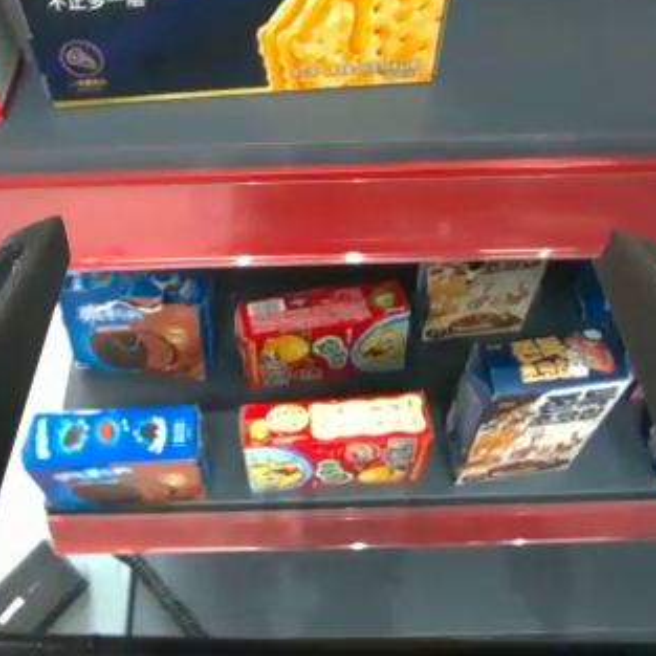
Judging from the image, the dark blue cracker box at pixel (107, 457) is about 129 mm long.
